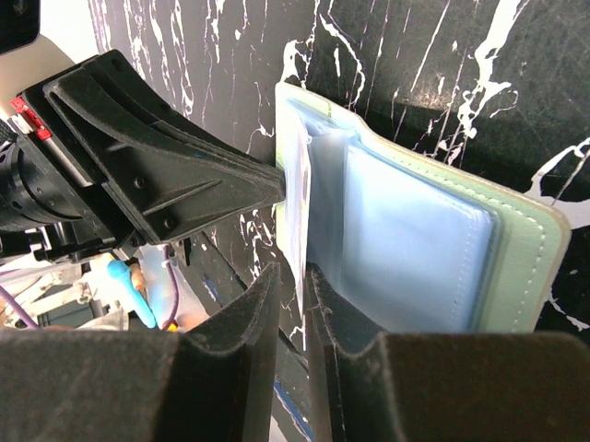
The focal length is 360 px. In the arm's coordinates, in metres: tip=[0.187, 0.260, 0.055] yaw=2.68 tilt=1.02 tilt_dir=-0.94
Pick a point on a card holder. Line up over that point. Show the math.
Card holder: at (504, 284)
Where the gripper would land: (317, 262)
Offset right in the picture ≈ 0.070 m
Offset up in the picture ≈ 0.026 m, after correcting for the viewing angle (in raw pixels, the point is below the landing spot)
Picture right, in the arm's axes = (cos(yaw), sin(yaw)) = (cos(2.68), sin(2.68)) = (-0.895, 0.445)
Picture up, in the arm's axes = (-sin(yaw), cos(yaw)) = (-0.445, -0.895)
Move = offset right × picture right + offset up × picture up = 0.070 × (-0.895, 0.445) + 0.026 × (-0.445, -0.895) = (-0.074, 0.008) m
Target = tip + move = (0.187, 0.260) + (-0.074, 0.008) = (0.113, 0.268) m
Length of the move = √((-0.074)² + 0.008²) = 0.074 m
Lined up already (within 0.02 m)? 0.074 ≥ 0.02, so no
